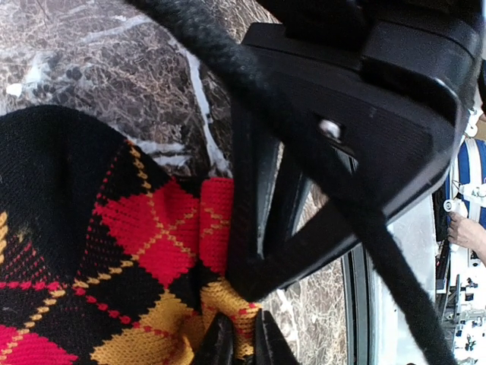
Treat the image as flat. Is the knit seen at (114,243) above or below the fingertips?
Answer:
Above.
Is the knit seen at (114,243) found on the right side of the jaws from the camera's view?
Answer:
No.
